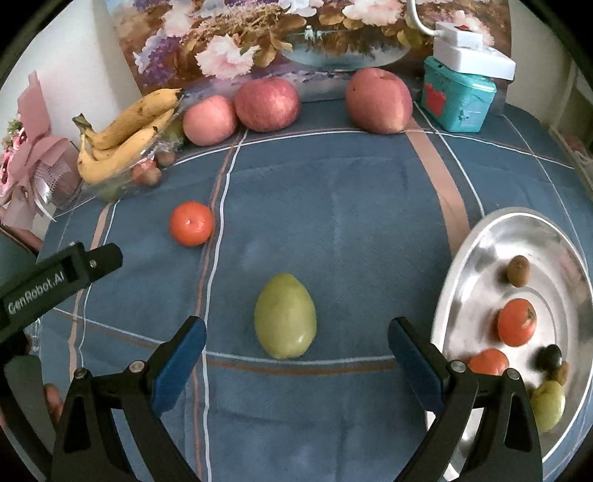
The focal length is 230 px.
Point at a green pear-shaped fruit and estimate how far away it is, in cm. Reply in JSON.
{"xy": [285, 315], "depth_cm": 12.1}
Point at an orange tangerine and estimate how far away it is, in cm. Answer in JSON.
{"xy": [192, 223], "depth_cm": 17.0}
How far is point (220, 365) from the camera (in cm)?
14.2
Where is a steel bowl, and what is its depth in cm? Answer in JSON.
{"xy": [463, 267], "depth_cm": 11.1}
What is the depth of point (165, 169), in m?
0.25
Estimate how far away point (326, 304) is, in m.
0.15
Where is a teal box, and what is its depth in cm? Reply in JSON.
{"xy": [457, 98], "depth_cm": 15.5}
